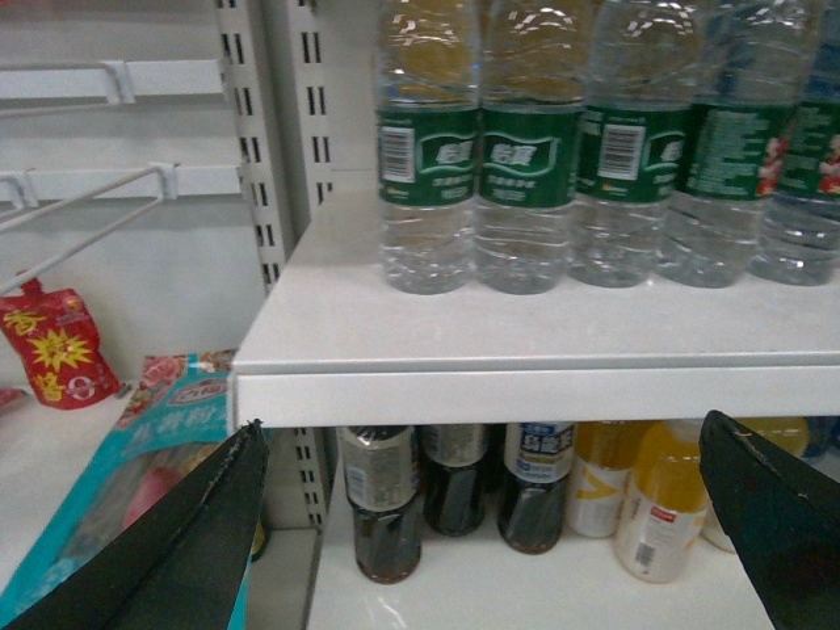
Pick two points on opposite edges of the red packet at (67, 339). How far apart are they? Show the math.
Physical size ~ 9.4 cm
Opposite edges: (23, 363), (94, 325)
Apparent size = sqrt((94 - 23)**2 + (363 - 325)**2) = 81 px
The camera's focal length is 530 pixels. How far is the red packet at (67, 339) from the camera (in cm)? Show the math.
Distance = focal length * physical size / apparent size = 530 * 9.4 / 81 = 61.5 cm
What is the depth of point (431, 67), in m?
0.28
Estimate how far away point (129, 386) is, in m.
0.67
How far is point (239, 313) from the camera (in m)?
0.66
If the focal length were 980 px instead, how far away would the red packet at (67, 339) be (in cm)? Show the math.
Distance = focal length * physical size / apparent size = 980 * 9.4 / 81 = 113.7 cm
